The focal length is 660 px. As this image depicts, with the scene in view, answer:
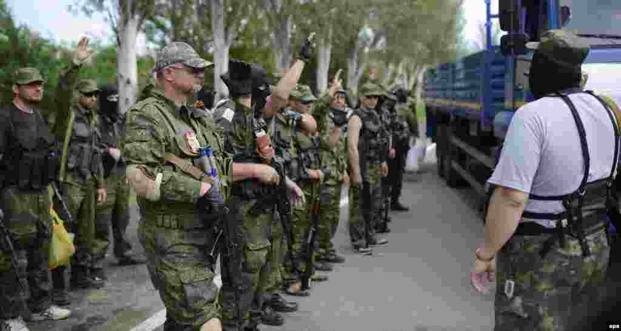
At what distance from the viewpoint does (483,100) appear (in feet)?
25.5

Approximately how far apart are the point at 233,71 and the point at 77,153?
2.40 m

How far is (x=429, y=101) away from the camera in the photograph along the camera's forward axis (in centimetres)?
1592

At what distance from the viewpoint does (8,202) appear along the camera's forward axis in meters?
4.92

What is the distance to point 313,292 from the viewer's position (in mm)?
5996

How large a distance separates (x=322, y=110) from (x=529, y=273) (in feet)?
13.1

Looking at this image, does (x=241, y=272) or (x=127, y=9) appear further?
(x=127, y=9)

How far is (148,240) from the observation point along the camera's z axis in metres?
3.45

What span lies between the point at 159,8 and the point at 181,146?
23026mm

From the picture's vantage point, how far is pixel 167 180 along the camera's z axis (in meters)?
3.23

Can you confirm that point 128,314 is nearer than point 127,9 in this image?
Yes

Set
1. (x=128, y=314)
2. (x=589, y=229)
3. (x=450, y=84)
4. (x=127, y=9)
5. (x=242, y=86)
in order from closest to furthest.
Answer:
(x=589, y=229) → (x=242, y=86) → (x=128, y=314) → (x=450, y=84) → (x=127, y=9)

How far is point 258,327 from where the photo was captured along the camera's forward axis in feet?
16.7

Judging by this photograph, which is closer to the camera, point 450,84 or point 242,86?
point 242,86

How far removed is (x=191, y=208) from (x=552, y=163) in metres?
1.79

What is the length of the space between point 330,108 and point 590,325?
3.92 meters

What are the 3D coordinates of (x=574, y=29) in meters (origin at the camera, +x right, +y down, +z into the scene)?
(2.09, -1.08, 5.20)

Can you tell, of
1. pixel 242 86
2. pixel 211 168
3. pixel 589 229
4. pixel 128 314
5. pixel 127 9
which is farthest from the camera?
pixel 127 9

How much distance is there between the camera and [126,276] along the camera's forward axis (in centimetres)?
641

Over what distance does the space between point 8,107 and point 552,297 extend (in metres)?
4.06

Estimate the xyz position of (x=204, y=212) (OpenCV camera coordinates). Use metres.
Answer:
(-0.55, 0.24, 3.41)

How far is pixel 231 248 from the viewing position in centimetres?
356

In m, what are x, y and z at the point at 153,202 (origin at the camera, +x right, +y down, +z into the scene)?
(-0.82, 0.19, 3.42)
